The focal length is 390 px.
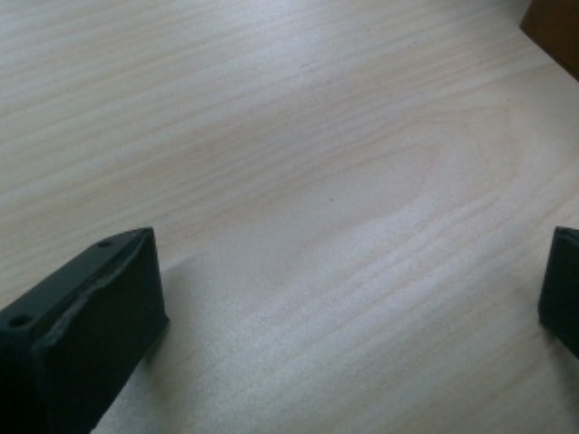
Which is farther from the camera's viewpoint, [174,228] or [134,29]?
[134,29]

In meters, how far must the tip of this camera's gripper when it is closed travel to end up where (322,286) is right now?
0.02

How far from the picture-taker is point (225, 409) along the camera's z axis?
8.8 cm

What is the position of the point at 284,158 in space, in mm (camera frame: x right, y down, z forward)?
(-1, -18, 118)

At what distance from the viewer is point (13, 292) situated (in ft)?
0.34

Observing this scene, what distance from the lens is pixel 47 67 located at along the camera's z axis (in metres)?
0.14

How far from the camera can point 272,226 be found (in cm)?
10.8

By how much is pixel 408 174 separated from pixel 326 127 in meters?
0.03

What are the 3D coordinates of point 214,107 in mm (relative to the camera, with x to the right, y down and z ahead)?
(-24, -35, 128)

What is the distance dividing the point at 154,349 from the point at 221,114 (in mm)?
73

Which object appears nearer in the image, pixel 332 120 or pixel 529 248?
pixel 529 248

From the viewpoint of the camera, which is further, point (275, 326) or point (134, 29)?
point (134, 29)

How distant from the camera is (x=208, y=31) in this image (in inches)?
5.73

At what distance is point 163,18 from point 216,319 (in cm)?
11.7

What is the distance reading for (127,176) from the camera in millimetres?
118

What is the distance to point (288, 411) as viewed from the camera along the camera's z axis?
8.7cm

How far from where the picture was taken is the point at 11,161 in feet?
0.40

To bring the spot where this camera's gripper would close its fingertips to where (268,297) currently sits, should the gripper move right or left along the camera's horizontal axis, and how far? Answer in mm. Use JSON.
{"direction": "left", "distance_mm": 21}

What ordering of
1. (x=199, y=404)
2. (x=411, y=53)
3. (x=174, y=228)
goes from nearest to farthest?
(x=199, y=404) < (x=174, y=228) < (x=411, y=53)

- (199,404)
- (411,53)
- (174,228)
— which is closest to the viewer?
(199,404)

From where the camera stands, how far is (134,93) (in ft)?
0.44

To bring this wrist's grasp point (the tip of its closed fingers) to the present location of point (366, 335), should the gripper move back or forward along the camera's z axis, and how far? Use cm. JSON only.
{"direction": "back", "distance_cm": 1.9}

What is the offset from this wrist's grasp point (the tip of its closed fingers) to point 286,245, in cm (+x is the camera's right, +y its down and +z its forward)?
(-1.7, 0.0, -0.8)

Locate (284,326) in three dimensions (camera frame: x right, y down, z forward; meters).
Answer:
(-0.001, 0.027, 0.096)

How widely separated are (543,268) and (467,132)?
46 mm

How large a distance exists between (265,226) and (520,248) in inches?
2.70

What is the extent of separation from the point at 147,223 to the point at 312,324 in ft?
0.17
